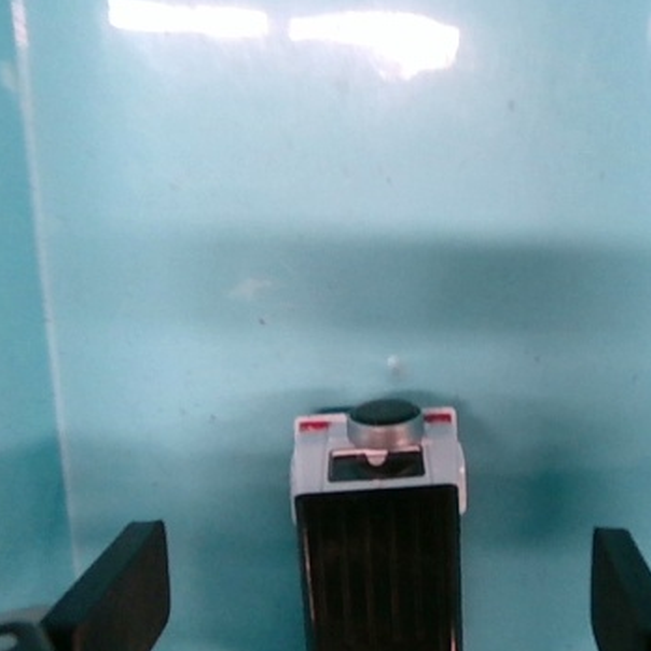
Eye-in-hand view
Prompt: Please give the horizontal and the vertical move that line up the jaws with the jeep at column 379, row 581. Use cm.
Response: 0.3 left, then 2.3 down

